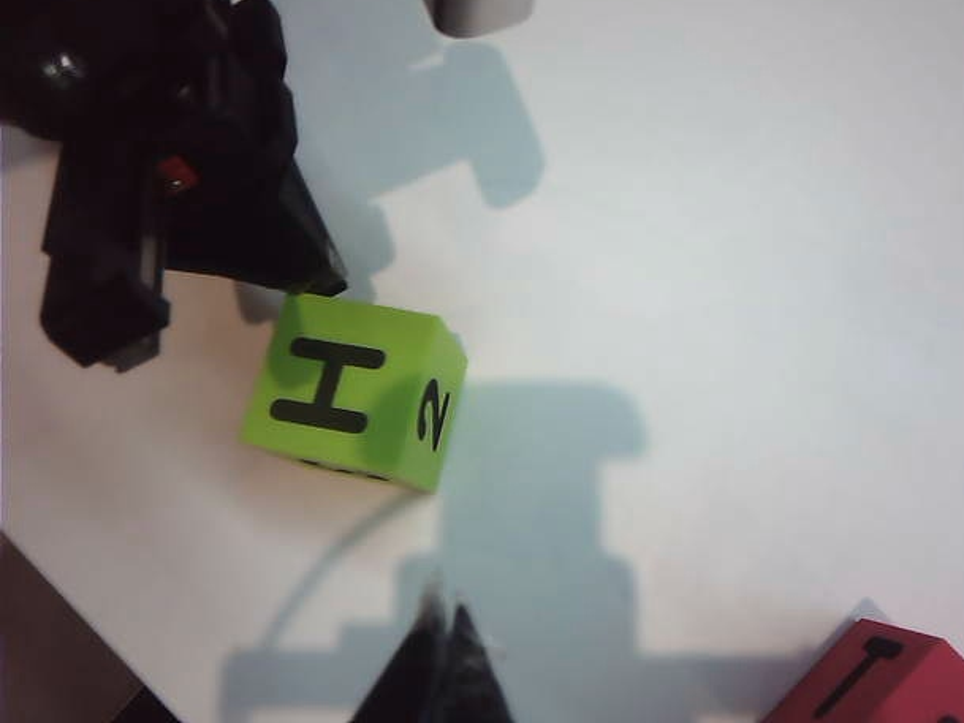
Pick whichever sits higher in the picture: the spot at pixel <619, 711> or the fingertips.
the fingertips

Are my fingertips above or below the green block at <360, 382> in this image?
below

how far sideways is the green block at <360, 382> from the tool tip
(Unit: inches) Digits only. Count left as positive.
1.6

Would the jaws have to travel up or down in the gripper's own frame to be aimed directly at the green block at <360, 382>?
down

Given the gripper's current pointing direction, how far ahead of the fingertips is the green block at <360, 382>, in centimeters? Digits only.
11.5

